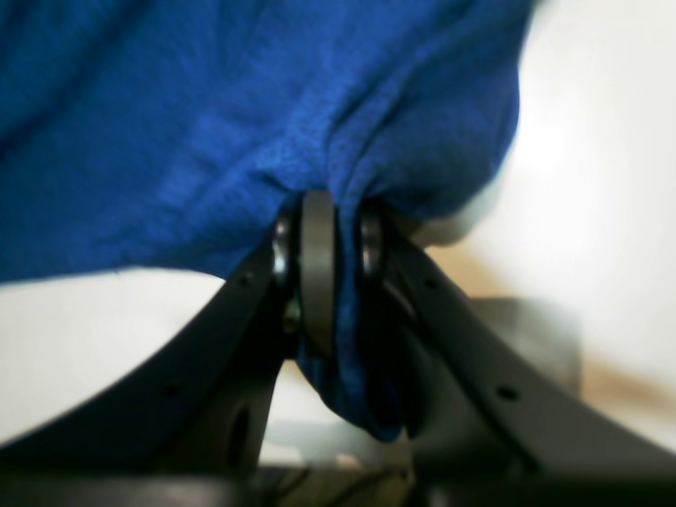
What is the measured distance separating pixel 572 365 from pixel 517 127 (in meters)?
0.086

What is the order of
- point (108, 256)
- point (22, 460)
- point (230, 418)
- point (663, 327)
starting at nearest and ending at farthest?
1. point (22, 460)
2. point (230, 418)
3. point (663, 327)
4. point (108, 256)

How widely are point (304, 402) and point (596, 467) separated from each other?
0.142 m

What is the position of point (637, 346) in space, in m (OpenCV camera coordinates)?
(0.101, 0.031, 0.130)

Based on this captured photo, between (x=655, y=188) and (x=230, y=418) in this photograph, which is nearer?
(x=230, y=418)

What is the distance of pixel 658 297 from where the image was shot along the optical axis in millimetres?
126

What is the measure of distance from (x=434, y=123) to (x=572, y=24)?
0.203 ft

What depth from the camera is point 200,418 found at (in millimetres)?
53

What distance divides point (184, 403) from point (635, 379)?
0.148 metres

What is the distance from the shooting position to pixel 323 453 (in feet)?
0.570

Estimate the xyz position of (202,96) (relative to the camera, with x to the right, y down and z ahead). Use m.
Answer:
(-0.053, -0.062, 0.151)

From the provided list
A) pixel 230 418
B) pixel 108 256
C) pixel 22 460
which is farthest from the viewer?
pixel 108 256

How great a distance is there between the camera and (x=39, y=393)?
23.0 centimetres

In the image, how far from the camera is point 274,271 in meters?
0.090

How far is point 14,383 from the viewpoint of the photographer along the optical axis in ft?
0.774

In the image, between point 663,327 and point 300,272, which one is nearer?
point 300,272

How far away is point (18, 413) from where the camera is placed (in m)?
0.239

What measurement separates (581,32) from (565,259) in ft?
0.242

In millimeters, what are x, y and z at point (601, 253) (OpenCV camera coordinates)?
(89, 0, 130)

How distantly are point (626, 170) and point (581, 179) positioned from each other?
0.51 inches

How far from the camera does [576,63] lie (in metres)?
0.125

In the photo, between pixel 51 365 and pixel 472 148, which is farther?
pixel 51 365

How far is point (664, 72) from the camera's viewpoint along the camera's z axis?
0.387 ft
